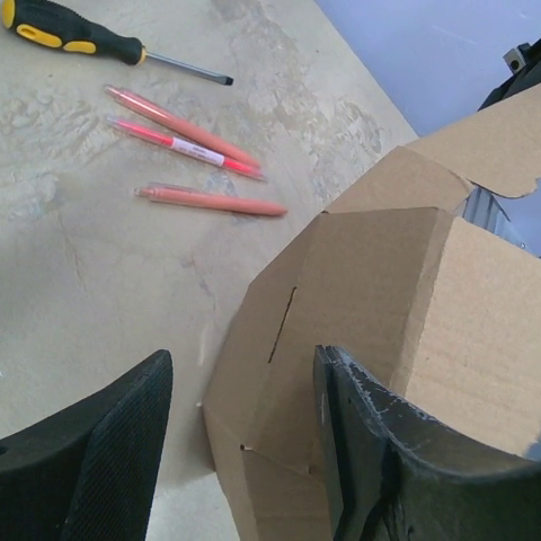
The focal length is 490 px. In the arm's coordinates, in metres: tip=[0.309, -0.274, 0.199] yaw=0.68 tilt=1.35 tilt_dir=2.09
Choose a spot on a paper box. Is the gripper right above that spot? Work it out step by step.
Paper box: pixel (396, 284)
Spot straight below the gripper: (73, 429)
Offset right in the image ≈ 0.035 m
Offset up in the image ≈ 0.022 m
Image right, in the arm's axes = (cos(yaw), sin(yaw)) = (cos(0.68), sin(0.68)) = (0.778, 0.629)
Image up, in the arm's axes = (-sin(yaw), cos(yaw)) = (-0.629, 0.778)
Move = offset right × image right + offset up × image up = 0.035 × (0.778, 0.629) + 0.022 × (-0.629, 0.778) = (0.013, 0.039) m
New position = tip + move = (0.309, -0.274) + (0.013, 0.039) = (0.322, -0.235) m
Distance to move = √(0.013² + 0.039²) = 0.041 m
Lined up (within 0.02 m)? 0.041 ≥ 0.02, so no
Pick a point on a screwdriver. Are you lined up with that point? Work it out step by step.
Screwdriver: pixel (58, 36)
Spot straight below the gripper: (73, 429)
Offset right in the image ≈ -0.066 m
Offset up in the image ≈ 0.255 m
Image right, in the arm's axes = (cos(yaw), sin(yaw)) = (cos(0.68), sin(0.68)) = (0.778, 0.629)
Image up, in the arm's axes = (-sin(yaw), cos(yaw)) = (-0.629, 0.778)
Move = offset right × image right + offset up × image up = -0.066 × (0.778, 0.629) + 0.255 × (-0.629, 0.778) = (-0.212, 0.157) m
New position = tip + move = (0.309, -0.274) + (-0.212, 0.157) = (0.097, -0.117) m
Distance to move = √((-0.212)² + 0.157²) = 0.264 m
Lined up (within 0.02 m)? 0.264 ≥ 0.02, so no
